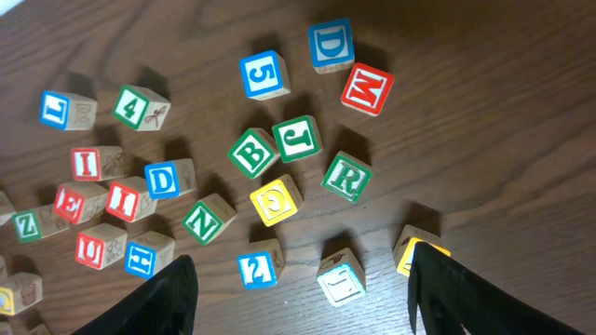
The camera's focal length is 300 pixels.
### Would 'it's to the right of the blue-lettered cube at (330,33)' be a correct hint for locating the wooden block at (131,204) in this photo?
no

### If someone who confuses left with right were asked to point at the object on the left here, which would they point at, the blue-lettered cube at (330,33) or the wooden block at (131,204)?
the blue-lettered cube

